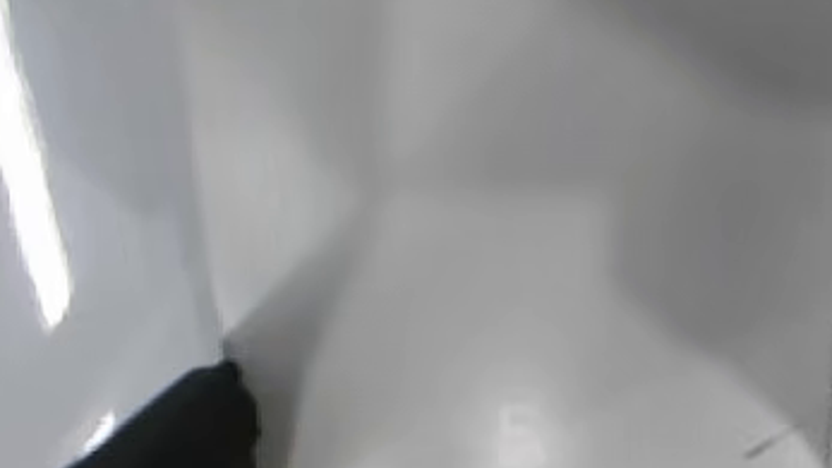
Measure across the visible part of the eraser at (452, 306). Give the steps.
Real span ≈ 5.9 cm
Edge pixels: (224, 306), (828, 306)
Span in the image = 828 - 224 = 604 px
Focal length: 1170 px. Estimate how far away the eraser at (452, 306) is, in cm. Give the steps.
Depth = focal length · real span / span in the image = 1170 · 5.9 / 604 = 11.4 cm
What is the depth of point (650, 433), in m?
0.117
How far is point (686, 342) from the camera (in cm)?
11.3
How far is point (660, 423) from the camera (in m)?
0.117
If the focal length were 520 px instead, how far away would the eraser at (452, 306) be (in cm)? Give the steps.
Depth = focal length · real span / span in the image = 520 · 5.9 / 604 = 5.1 cm
